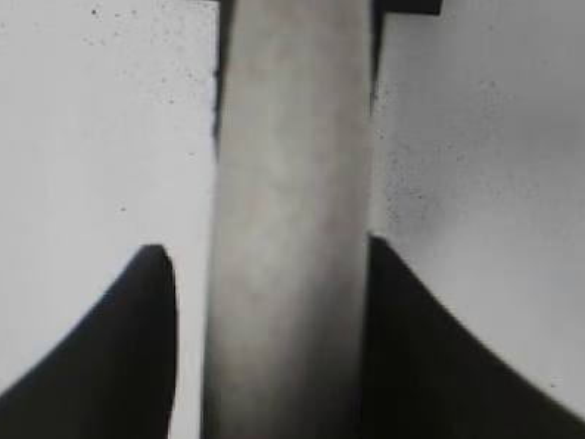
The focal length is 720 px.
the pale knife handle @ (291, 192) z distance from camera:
6.9cm
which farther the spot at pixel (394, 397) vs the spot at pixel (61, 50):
the spot at pixel (61, 50)
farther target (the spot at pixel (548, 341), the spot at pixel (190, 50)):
the spot at pixel (548, 341)
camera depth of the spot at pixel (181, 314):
25.7cm
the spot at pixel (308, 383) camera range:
7.7cm
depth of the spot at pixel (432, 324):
9.3cm
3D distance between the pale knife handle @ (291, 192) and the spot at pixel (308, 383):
2.1cm
